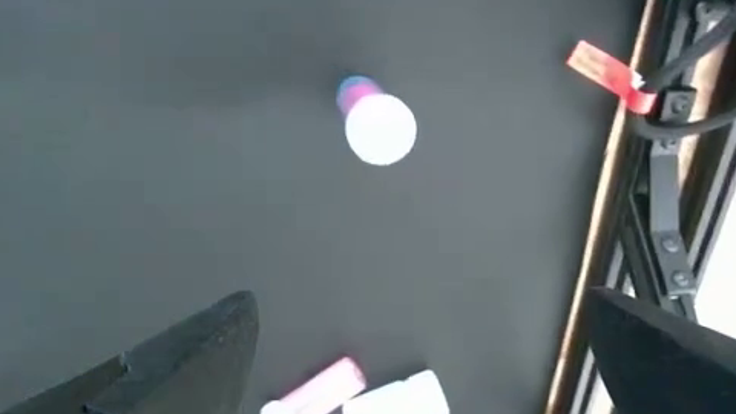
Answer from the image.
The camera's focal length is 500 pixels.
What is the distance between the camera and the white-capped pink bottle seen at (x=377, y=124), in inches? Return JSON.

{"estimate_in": 7.5}

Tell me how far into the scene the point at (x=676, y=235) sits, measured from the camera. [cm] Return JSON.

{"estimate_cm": 26.3}

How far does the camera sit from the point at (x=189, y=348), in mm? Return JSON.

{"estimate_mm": 79}

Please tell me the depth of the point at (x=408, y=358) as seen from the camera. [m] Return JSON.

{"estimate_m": 0.321}

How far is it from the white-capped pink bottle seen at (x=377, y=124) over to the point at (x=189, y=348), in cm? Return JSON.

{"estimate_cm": 12.9}

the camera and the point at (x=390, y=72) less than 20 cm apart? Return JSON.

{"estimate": false}

